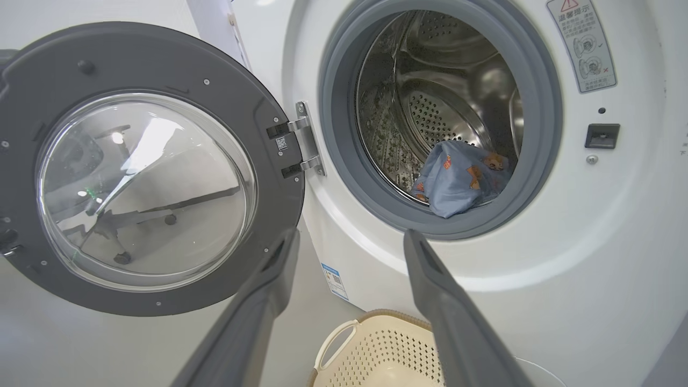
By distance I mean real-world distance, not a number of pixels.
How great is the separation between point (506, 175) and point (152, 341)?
937 mm

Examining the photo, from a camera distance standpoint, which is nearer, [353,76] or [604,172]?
[604,172]

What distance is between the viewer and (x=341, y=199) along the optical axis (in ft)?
1.655

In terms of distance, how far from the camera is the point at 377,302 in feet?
1.851

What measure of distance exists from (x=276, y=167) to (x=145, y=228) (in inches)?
8.23

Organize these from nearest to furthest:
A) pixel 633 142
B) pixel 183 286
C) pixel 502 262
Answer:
pixel 633 142 → pixel 502 262 → pixel 183 286

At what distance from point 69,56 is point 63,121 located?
0.080 m

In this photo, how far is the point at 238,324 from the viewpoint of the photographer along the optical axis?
6.1 cm

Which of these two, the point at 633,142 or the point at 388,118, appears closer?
the point at 633,142

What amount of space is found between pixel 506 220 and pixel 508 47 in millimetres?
188

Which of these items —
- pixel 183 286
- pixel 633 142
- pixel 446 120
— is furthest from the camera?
pixel 446 120

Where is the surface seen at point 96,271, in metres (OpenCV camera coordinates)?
(-0.343, 0.108, 0.350)

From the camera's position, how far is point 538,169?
0.848 feet

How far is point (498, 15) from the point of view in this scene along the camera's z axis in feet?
0.734

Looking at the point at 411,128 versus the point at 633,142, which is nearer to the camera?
the point at 633,142

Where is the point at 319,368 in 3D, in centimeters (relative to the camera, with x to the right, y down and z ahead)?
(-3.8, 27.7, 40.9)

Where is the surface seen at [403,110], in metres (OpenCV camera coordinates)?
(0.153, -0.211, 0.668)

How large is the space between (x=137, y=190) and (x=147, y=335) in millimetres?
566

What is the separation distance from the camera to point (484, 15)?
0.752 feet

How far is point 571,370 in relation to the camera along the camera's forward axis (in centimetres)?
31.4

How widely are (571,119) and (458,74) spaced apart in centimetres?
38.5

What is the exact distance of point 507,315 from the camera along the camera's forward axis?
344mm

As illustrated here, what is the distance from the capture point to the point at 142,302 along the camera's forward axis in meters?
0.408
